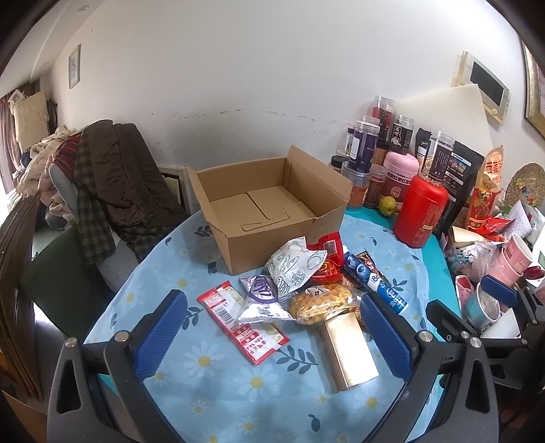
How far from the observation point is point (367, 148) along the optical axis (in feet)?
1.347

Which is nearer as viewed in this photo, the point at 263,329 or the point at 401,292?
the point at 263,329

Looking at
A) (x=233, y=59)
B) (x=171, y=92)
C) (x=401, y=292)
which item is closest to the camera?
(x=401, y=292)

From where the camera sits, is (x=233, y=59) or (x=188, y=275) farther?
(x=233, y=59)

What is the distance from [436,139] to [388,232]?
0.820ft

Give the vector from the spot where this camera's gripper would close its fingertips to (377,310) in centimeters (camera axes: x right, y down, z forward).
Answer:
(5.2, 0.5, -4.2)

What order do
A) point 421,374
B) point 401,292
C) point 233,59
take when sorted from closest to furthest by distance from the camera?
point 421,374 < point 401,292 < point 233,59

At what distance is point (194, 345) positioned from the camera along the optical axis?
0.770 feet

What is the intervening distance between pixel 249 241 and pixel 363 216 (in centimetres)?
34.0

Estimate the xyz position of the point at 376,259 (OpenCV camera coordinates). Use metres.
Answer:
(0.210, 0.059, 0.380)

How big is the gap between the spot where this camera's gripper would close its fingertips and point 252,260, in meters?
0.207

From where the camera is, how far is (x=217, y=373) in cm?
20.9

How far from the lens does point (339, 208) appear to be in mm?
358

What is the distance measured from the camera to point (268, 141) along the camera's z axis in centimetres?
70.4

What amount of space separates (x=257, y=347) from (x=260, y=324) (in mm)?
34

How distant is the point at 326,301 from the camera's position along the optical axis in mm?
243

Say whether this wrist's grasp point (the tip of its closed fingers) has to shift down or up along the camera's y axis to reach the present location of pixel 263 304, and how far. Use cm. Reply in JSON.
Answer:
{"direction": "down", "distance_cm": 5.7}

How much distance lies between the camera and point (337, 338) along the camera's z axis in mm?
226

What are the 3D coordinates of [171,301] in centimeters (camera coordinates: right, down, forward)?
(-5.0, 3.6, 9.2)

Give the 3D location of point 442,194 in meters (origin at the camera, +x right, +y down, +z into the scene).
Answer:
(0.362, -0.077, 0.328)

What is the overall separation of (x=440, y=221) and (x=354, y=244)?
0.275m

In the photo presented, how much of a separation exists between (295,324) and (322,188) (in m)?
0.280

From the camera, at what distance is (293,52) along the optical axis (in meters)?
0.481

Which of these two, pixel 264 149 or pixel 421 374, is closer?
pixel 421 374

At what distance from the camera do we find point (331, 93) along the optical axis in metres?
0.528

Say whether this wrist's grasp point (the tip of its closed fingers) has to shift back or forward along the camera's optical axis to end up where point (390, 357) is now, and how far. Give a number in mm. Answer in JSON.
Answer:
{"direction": "back", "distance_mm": 64}

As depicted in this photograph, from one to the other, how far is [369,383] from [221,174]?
49.2cm
